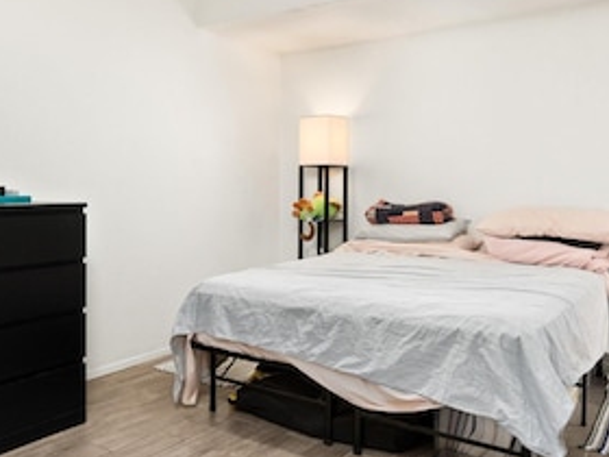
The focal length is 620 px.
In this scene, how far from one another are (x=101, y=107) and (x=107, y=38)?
17.5 inches

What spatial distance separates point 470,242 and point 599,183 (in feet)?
2.82

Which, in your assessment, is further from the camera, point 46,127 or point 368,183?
point 368,183

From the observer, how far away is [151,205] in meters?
4.13

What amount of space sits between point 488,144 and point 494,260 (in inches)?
39.2

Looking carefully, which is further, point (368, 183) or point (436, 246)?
point (368, 183)

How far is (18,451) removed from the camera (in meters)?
2.67

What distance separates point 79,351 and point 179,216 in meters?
1.60

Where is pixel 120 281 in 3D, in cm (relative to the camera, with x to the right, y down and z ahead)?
(-118, 33, 389)

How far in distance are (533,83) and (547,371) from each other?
2.61 metres

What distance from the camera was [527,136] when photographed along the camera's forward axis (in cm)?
441

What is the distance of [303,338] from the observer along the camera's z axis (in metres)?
2.71

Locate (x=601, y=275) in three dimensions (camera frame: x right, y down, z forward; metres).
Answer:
(1.58, 0.24, 3.62)

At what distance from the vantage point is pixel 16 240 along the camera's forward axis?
2.64m

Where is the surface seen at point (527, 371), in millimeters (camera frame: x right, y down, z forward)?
(739, 474, 2266)

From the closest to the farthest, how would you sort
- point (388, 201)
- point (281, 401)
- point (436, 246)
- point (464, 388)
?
1. point (464, 388)
2. point (281, 401)
3. point (436, 246)
4. point (388, 201)

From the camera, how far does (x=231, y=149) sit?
15.9 ft

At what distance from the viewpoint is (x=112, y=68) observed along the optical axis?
376 centimetres

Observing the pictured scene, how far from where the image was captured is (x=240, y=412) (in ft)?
10.5

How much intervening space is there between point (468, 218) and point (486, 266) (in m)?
1.03

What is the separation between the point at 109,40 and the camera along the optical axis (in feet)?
12.2

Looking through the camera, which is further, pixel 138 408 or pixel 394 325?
pixel 138 408

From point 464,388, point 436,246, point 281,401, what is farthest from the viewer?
point 436,246
